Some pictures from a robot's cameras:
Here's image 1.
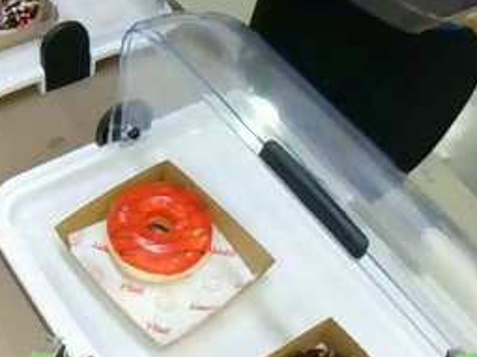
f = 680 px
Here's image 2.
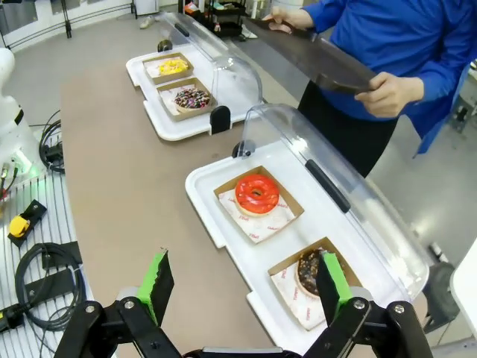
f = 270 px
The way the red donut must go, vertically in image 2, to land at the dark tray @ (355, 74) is up.
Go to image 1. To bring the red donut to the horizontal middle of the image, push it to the right.
